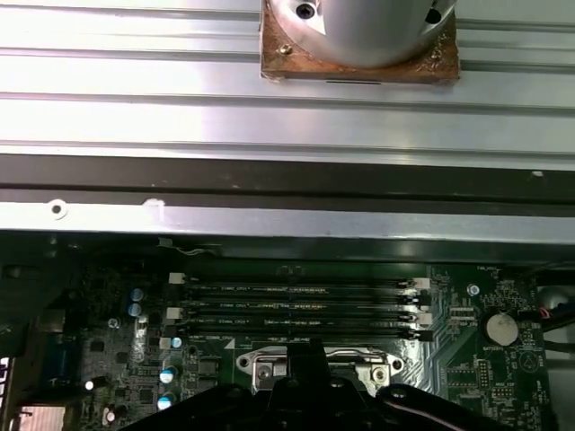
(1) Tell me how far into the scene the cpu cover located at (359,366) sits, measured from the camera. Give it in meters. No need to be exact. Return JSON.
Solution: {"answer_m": 0.21}
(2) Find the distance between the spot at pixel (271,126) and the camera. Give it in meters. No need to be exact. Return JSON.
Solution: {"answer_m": 0.27}
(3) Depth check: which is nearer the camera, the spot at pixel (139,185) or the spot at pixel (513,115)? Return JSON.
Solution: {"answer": "spot at pixel (139,185)"}
